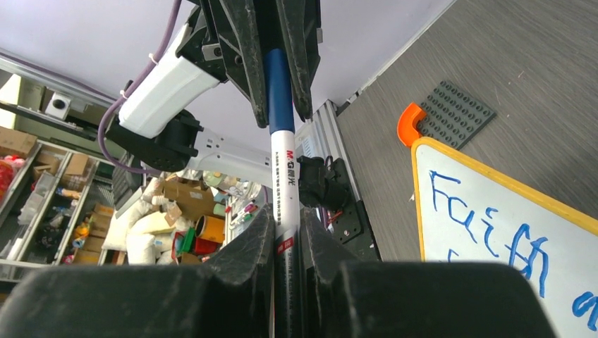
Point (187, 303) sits 0.033 m from the camera.
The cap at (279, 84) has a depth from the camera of 0.137 m.
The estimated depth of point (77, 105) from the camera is 0.744 m.
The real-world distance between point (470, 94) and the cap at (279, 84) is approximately 0.487 m.
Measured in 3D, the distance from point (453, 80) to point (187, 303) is 0.618 m.
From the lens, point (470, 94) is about 0.508 m away.
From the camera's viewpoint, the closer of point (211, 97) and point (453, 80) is point (453, 80).
